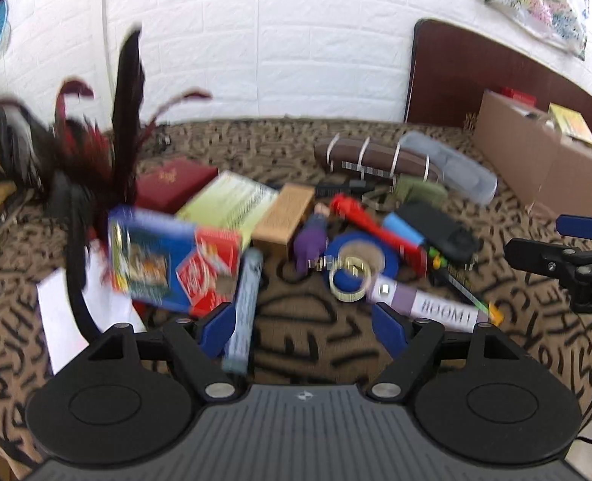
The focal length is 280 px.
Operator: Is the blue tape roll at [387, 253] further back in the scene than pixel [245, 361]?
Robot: yes
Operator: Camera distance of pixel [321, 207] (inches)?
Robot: 9.8 in
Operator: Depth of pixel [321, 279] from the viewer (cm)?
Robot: 18.9 cm
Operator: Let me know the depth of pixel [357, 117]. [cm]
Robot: 55.0 cm
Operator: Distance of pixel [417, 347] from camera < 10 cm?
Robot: yes
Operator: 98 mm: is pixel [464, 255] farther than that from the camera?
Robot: yes
